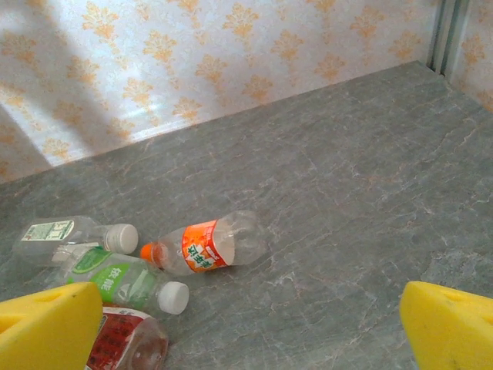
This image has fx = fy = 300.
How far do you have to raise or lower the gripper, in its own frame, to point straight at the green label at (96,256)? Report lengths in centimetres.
The TCP, moving up or down in the gripper's own frame to center on the green label at (96,256), needs to go 16.2 centimeters down.
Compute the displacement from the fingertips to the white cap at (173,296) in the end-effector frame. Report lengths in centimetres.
7.9 centimeters to the left, 16.9 centimeters down and 15.9 centimeters forward in the hand's frame.
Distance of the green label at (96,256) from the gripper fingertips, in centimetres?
Something like 32.4 centimeters.
